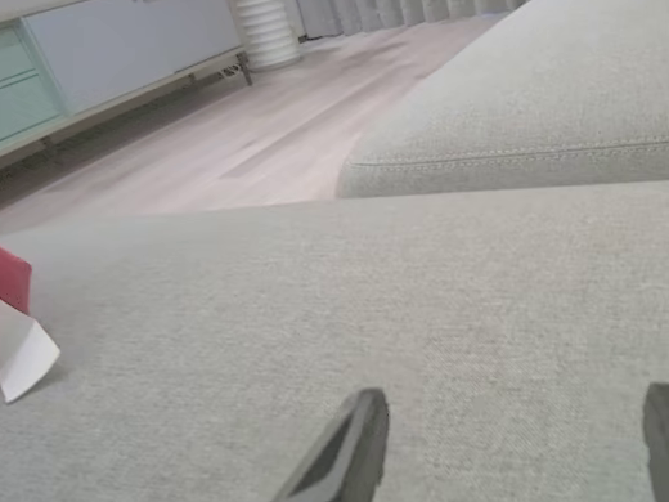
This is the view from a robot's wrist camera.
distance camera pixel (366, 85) 2.63 m
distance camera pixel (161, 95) 3.41 m
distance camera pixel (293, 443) 0.18 m
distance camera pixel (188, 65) 2.97 m
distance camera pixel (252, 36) 3.47 m
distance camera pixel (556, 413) 0.15 m
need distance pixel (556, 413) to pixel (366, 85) 2.57 m
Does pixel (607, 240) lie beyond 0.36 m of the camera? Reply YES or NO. NO
